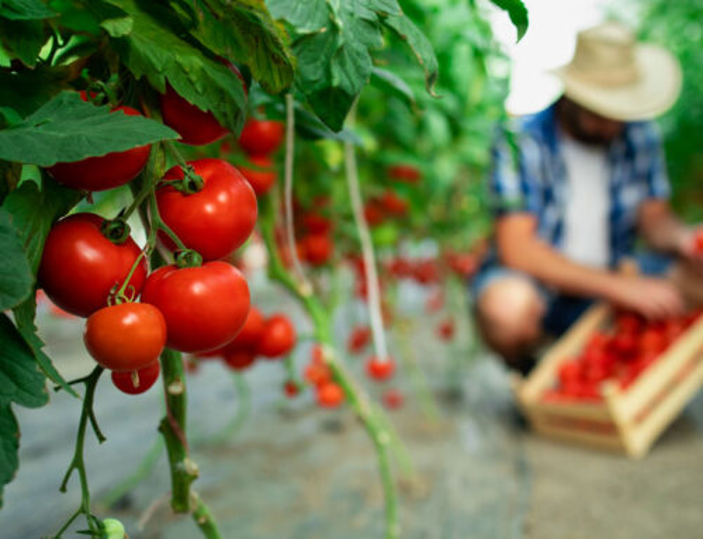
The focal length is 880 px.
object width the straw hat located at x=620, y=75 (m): 0.32
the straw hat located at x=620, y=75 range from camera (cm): 257
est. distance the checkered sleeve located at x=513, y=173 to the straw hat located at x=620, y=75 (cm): 42
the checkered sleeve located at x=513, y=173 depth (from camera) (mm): 2567
